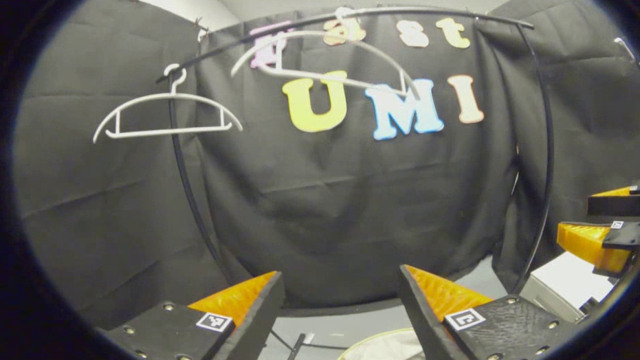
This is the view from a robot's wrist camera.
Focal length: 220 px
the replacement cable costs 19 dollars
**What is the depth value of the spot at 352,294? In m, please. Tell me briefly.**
It's roughly 1.057 m from the lens.

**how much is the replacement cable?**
19 dollars

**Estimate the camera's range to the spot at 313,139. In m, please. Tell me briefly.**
0.949 m, roughly.

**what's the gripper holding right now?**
nothing

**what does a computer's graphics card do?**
it processes and produces the images shown on the screen.

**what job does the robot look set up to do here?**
probably handling hangers on a clothes rack

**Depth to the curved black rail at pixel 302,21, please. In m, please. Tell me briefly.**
That's 0.320 m.

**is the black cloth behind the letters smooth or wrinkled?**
wrinkled

